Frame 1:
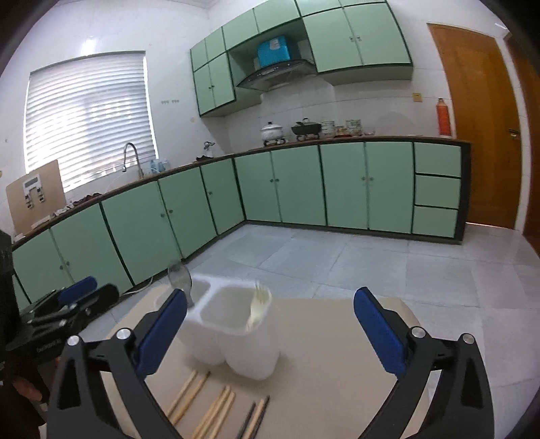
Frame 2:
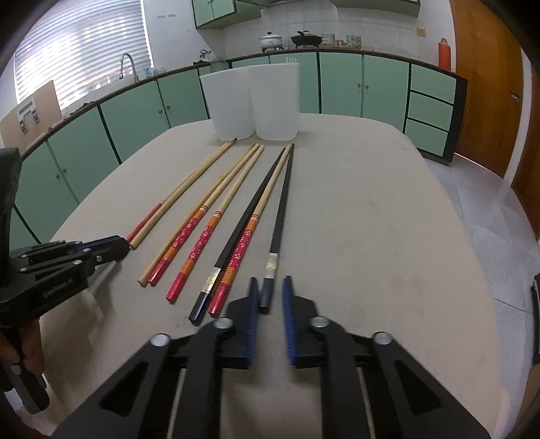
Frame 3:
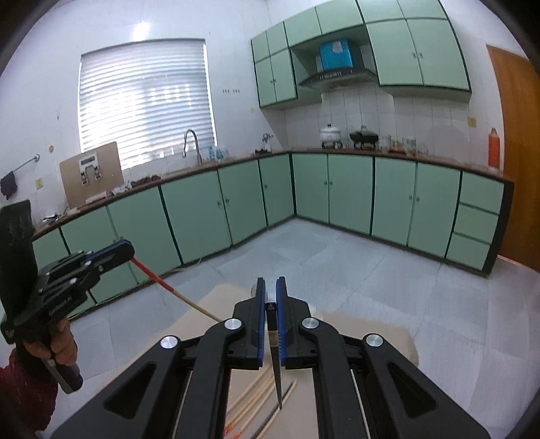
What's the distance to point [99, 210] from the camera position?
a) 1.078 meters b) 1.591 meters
a
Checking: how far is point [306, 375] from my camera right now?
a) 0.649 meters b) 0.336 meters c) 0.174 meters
b
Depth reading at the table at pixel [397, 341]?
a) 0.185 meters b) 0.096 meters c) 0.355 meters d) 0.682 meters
c
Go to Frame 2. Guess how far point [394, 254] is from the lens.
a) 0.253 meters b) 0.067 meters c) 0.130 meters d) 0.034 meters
c
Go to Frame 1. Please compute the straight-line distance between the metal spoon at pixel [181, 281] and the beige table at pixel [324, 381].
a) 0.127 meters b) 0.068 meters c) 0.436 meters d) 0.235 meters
d
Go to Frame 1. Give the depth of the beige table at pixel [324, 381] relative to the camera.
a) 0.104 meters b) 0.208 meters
b
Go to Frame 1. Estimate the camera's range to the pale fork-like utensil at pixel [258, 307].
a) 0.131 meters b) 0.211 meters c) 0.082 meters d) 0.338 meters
b
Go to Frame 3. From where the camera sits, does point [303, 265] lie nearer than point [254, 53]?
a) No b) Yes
b
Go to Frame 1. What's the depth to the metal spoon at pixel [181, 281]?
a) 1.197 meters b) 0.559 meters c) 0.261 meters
c
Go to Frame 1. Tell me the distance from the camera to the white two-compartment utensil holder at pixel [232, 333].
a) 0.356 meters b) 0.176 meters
b
